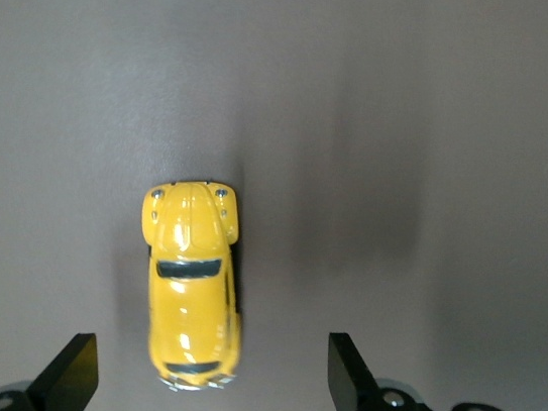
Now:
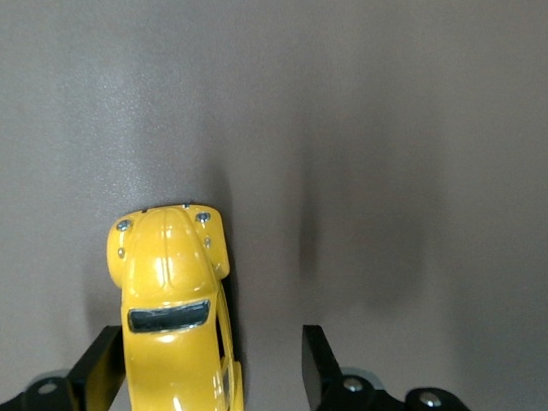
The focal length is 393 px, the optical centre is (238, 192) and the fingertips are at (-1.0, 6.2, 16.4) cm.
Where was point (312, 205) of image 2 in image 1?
[314, 189]
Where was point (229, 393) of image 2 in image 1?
[230, 334]
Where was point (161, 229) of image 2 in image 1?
[188, 200]
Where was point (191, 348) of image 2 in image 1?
[203, 294]
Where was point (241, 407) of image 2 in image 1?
[238, 347]
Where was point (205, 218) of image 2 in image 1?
[223, 194]
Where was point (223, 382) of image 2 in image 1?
[226, 324]
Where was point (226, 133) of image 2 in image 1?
[246, 126]
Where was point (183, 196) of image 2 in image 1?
[205, 174]
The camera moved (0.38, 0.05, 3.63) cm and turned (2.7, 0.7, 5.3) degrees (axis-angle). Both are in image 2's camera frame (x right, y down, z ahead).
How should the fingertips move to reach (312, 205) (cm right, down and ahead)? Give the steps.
In image 1: (314, 189)
Lens distortion: small
Corrected for the turn = (314, 189) rotated by (-2.7, -0.7, -5.3) degrees = (309, 201)
Shift in y = 201 - 205 = -4 px, too small to triangulate
Depth by eye: about 17.0 cm
Right of the camera = (x - centre x) * depth / focal length = (312 - 238) * 17.0 / 393 = 3.2 cm
Down from the camera = (y - centre y) * depth / focal length = (205 - 192) * 17.0 / 393 = 0.6 cm
From the fingertips = (right, down, depth) - fingertips = (3.2, 0.6, 17.0) - (-1.0, 6.2, 16.4) = (4.2, -5.6, 0.6) cm
Is that point where the fingertips would close? no
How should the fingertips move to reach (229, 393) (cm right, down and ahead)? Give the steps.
In image 1: (230, 334)
Lens distortion: small
Corrected for the turn = (230, 334) rotated by (-2.7, -0.7, -5.3) degrees = (239, 356)
Shift in y = 356 - 393 = -37 px
Pixels from centre = 356 - 192 = 164 px
Depth = (focal length * move down - pixels from centre * move ahead) / shift = (393 * 0.05 - 164 * 3.63) / (-37) = (19.65 - 595.32) / (-37) = -575.67 / (-37) = 15.6 cm
Right of the camera = (x - centre x) * depth / focal length = (229 - 238) * 15.6 / 393 = -0.4 cm
Down from the camera = (y - centre y) * depth / focal length = (393 - 192) * 15.6 / 393 = 8.0 cm
From the fingertips = (right, down, depth) - fingertips = (-0.4, 8.0, 15.6) - (-1.0, 6.2, 16.4) = (0.6, 1.8, -0.8) cm
Is that point where the fingertips would close? maybe
